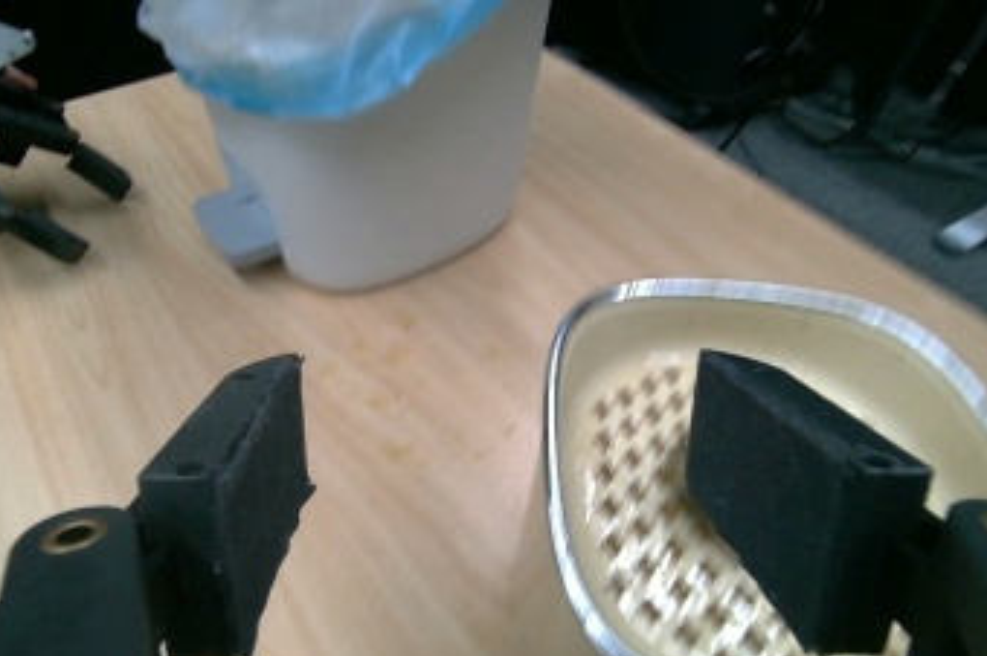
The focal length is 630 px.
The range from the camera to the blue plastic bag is 25.8 cm.
